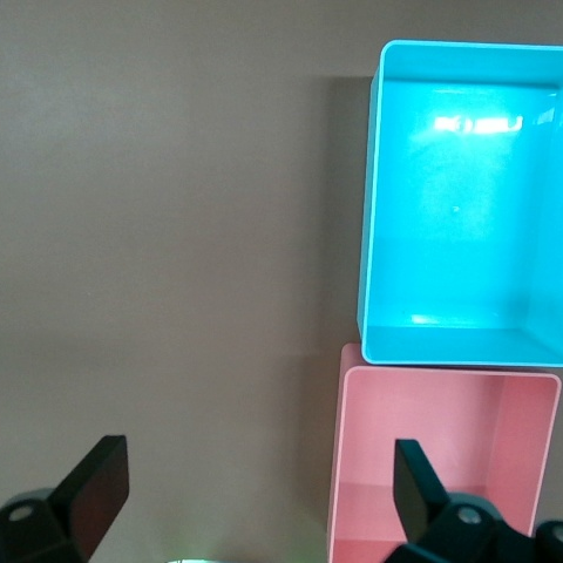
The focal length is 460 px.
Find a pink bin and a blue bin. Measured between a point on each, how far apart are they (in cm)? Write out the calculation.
Pink bin: at (481, 425), depth ≈ 61.1 cm
Blue bin: at (494, 140), depth ≈ 53.1 cm
Difference in the image plane ≈ 36.1 cm
Depth difference = 61.1 - 53.1 = 8.0 cm
Total distance = √(difference in the image plane² + depth difference²) = √(36.1² + 8.0²) = 37.0 cm
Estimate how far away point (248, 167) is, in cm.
53.3
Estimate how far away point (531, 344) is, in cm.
53.4
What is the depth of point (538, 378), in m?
0.53
